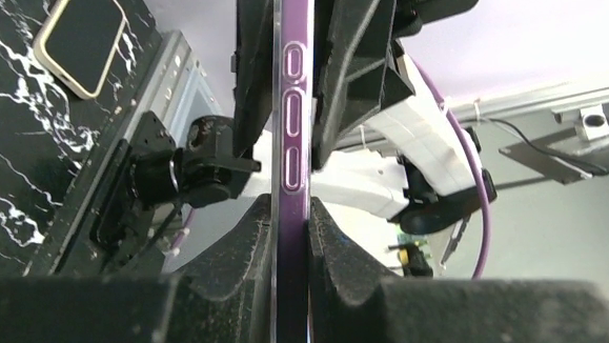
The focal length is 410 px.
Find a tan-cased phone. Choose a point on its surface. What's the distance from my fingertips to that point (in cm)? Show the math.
Where the fingertips would meet: at (290, 203), depth ≈ 14.9 cm
Tan-cased phone: at (80, 28), depth ≈ 43.3 cm
Forward = object depth - fingertip depth = 43.3 - 14.9 = 28.4 cm
Right of the fingertips ≈ -22.6 cm
Down from the fingertips ≈ -14.9 cm
Straight-line distance = sqrt(forward^2 + right^2 + down^2) = sqrt(28.4^2 + (-22.6)^2 + (-14.9)^2) = 39.2 cm
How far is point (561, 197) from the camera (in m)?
2.55
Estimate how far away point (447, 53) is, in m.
0.68
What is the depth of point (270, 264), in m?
0.11
